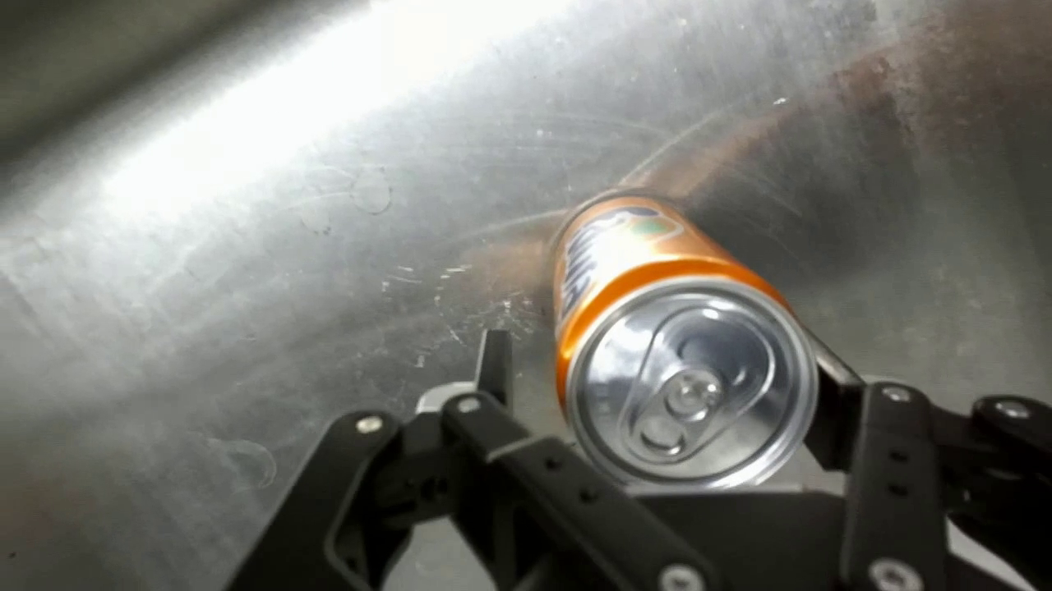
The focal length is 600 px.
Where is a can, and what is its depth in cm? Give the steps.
Pixel: (688, 370)
Opposite edges: (556, 342), (808, 338)
Apparent size = √((808 − 556)² + (342 − 338)²) = 252 px
Actual size ≈ 5.4 cm
Distance = focal length × actual size ÷ apparent size = 600 × 5.4 ÷ 252 = 12.9 cm
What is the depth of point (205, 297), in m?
0.234
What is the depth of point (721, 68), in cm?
20.8
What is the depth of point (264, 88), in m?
0.211
